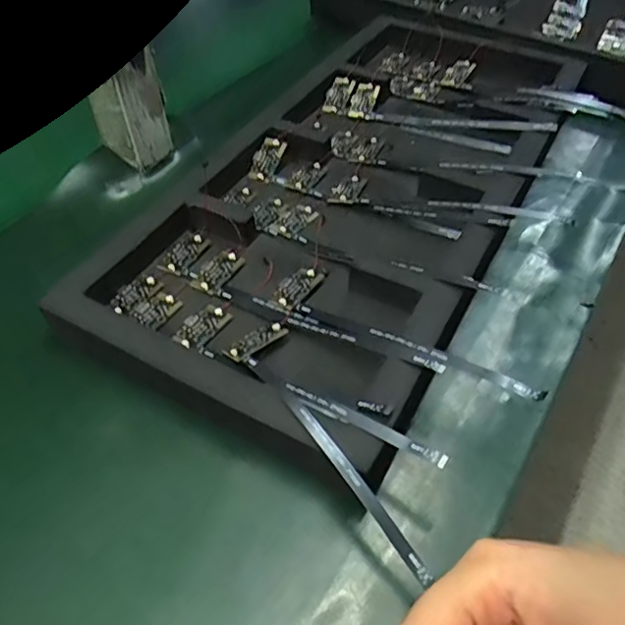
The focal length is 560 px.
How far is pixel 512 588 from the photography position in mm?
185

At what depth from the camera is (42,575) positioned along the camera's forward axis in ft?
0.868

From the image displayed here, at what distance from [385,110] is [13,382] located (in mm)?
365

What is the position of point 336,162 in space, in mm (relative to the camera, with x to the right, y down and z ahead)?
(20, -122, 456)

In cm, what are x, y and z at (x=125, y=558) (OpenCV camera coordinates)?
(-8.9, 11.7, 26.6)

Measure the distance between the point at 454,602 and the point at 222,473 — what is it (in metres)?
0.136

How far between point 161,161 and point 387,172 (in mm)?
186

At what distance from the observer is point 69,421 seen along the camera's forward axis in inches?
12.48

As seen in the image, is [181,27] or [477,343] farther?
[181,27]

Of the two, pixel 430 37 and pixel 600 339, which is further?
pixel 600 339

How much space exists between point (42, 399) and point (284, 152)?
25.4cm

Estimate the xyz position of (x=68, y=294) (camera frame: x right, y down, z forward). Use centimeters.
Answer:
(-14.7, -1.1, 33.9)

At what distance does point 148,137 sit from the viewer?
0.444m

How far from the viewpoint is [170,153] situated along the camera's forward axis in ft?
1.544

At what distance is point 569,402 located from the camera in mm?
1161

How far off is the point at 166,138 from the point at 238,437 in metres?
0.278

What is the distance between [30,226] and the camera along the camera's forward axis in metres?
0.430

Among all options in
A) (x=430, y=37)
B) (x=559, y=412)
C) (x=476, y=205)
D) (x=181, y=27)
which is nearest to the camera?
(x=476, y=205)

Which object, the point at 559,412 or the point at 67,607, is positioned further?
the point at 559,412

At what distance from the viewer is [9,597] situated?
0.258 meters

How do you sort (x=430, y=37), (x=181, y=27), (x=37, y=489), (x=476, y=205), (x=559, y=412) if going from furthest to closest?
(x=181, y=27)
(x=559, y=412)
(x=430, y=37)
(x=476, y=205)
(x=37, y=489)

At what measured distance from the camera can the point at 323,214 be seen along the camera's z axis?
41.2 cm

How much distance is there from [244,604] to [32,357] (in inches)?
7.70
